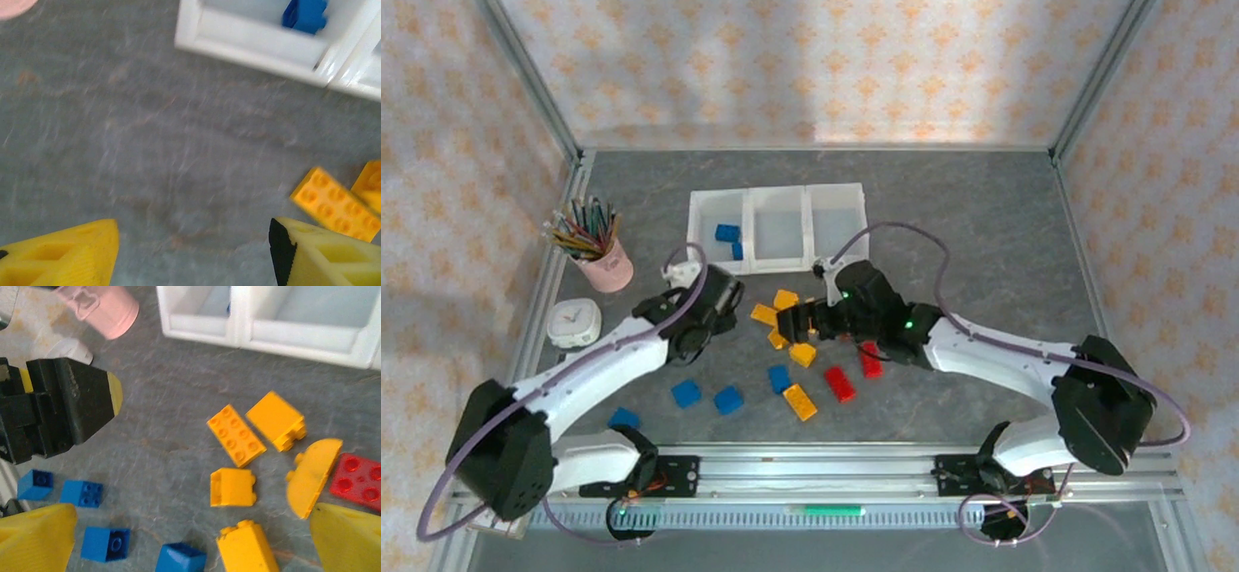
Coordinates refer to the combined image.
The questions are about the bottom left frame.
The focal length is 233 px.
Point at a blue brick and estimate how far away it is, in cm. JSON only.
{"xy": [181, 560], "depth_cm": 19.5}
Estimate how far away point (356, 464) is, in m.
0.17
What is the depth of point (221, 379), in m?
0.28
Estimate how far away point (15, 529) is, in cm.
7.0
